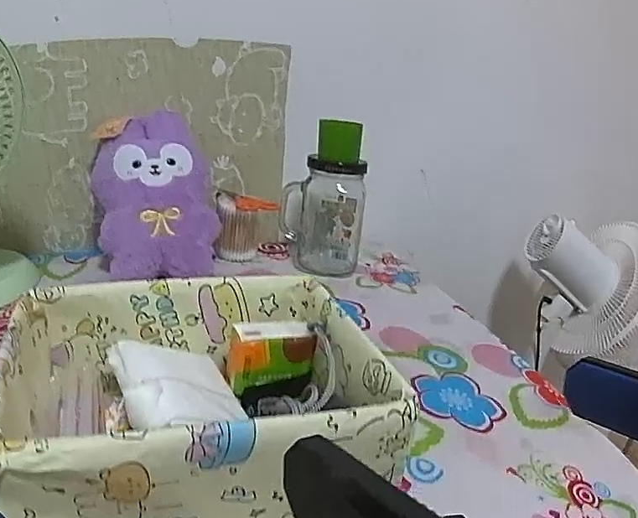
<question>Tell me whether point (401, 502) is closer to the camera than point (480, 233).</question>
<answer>Yes</answer>
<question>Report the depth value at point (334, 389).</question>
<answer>294 millimeters</answer>
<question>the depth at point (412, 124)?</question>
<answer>775 millimeters</answer>
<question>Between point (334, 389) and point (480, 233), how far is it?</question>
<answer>673 millimeters</answer>
